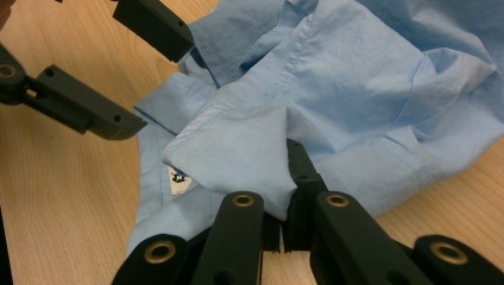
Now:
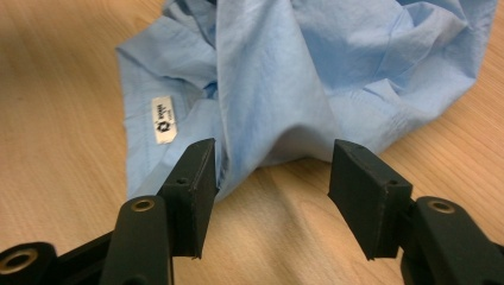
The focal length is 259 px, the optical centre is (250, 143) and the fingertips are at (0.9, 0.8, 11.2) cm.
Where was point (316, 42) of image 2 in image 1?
[332, 86]
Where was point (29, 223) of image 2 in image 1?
[48, 258]
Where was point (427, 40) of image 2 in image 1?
[453, 88]
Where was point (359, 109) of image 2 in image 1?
[379, 158]
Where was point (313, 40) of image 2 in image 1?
[329, 85]
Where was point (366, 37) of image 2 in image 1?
[386, 83]
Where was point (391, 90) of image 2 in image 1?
[414, 138]
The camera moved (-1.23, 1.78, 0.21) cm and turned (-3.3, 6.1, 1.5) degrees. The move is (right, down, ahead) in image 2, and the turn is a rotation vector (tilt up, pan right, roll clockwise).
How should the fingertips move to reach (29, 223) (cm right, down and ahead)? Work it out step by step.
Same point in image 1: (48, 258)
Lens distortion: small
With the camera's turn undone = (48, 258) rotated by (3.3, -6.1, -1.5) degrees = (9, 256)
Parallax in y = 256 - 223 = 33 px
Pixels from centre = 256 - 143 = 113 px
Depth = (focal length × move down - pixels from centre × move ahead) / parallax = (259 × 1.78 - 113 × 0.21) / 33 = (461.02 - 23.73) / 33 = 437.29 / 33 = 13.3 cm
Right of the camera ≈ -11.5 cm
Down from the camera ≈ 4.2 cm
Offset = (right, down, depth) - fingertips = (-11.5, 4.2, 13.3) - (0.9, 0.8, 11.2) = (-12.4, 3.4, 2.1) cm
Between the fingers? no
